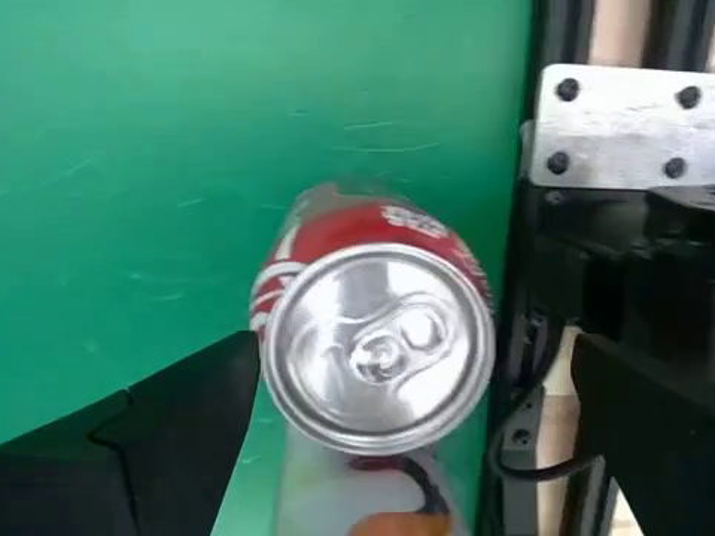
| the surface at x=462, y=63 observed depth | 199 millimetres. |
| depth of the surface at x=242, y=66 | 198 millimetres. |
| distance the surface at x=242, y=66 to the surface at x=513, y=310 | 156 millimetres. |
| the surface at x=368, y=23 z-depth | 194 millimetres. |
